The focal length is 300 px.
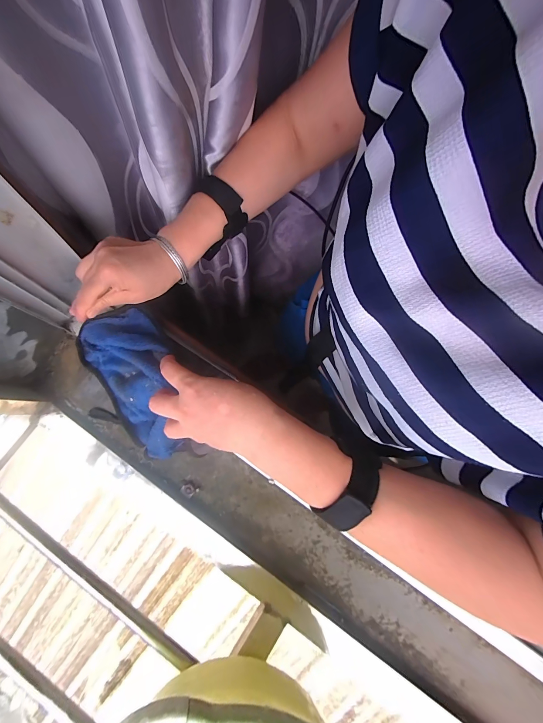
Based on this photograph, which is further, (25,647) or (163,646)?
(25,647)

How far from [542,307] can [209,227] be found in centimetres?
27.7

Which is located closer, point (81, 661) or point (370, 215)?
point (370, 215)

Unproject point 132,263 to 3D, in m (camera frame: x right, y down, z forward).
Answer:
(-0.139, -0.099, 0.274)

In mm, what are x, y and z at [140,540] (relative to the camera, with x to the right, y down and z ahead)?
(-637, 842, 1392)

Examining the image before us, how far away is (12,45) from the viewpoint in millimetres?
194

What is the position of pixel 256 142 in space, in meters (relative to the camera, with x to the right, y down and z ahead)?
(-0.018, -0.232, 0.296)

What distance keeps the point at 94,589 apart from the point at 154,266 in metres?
0.396

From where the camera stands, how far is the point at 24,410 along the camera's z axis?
337 millimetres

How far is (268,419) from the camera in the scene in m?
0.241

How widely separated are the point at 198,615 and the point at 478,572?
5.639 feet

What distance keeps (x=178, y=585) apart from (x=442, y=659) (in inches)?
53.60

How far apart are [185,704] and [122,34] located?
0.486m

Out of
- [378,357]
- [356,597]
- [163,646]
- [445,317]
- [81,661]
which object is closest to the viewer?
[445,317]

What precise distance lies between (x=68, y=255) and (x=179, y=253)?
11.8 cm

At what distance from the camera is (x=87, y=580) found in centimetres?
35.9

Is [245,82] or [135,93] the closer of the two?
[135,93]

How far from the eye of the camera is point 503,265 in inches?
6.91

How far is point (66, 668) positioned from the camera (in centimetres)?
146.9

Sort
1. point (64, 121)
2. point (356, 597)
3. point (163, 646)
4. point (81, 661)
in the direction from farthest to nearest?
point (81, 661) > point (356, 597) > point (163, 646) > point (64, 121)

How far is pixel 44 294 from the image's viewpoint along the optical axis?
0.293 m

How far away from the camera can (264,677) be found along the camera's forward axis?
0.331m

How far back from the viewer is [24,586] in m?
1.427
